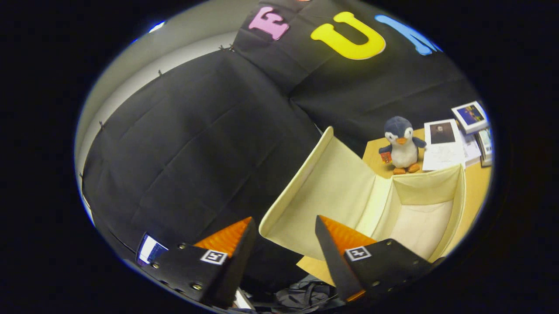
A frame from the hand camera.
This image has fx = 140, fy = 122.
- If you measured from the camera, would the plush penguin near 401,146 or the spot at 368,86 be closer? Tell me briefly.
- The plush penguin near 401,146.
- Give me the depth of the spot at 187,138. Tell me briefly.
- Approximately 0.601 meters.
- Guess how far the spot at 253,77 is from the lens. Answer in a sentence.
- The camera is 0.764 meters from the spot at 253,77.
